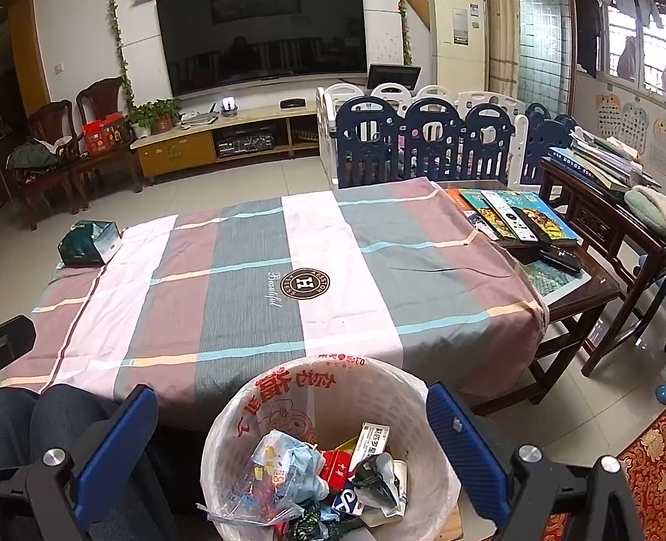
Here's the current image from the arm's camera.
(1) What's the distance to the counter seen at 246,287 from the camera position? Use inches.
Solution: 21.7
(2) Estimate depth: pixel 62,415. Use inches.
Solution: 10.1
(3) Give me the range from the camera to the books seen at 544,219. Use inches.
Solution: 26.9
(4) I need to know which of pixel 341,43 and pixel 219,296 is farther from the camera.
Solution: pixel 341,43
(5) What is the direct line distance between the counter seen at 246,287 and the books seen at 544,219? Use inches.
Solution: 27.4
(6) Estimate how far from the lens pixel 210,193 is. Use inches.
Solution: 83.1
